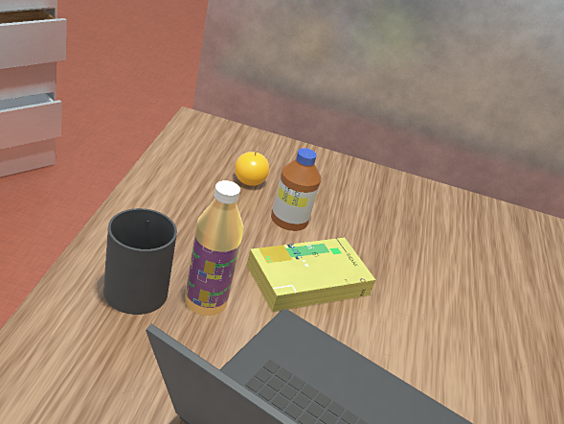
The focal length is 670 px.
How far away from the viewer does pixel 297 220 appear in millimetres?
1078

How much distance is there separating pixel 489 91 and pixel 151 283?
2.697ft

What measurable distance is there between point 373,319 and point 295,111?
61.8 cm

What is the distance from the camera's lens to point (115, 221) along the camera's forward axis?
85.5 centimetres

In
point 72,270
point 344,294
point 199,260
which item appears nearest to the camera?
point 199,260

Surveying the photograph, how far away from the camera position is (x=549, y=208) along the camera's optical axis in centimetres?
144.0

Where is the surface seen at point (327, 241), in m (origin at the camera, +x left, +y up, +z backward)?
(-0.070, -0.045, -1.032)

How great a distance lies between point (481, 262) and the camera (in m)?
1.130

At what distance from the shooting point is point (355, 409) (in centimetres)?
80.9

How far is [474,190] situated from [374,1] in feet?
1.526

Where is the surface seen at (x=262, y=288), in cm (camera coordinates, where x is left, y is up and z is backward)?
(2.7, -10.9, -95.1)

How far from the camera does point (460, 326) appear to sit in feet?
3.240

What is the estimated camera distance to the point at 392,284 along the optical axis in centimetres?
103.3

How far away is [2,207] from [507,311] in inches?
63.34

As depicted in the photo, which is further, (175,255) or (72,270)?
(175,255)

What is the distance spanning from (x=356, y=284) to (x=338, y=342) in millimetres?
110

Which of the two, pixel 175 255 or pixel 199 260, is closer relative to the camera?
pixel 199 260

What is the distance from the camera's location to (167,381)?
67.5 centimetres

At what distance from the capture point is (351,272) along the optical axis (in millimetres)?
983

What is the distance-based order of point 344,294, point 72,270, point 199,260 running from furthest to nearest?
point 344,294 → point 72,270 → point 199,260

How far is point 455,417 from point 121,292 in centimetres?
44.9

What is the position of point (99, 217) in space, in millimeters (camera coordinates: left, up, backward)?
(278, -8, -1016)

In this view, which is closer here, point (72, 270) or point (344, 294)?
point (72, 270)
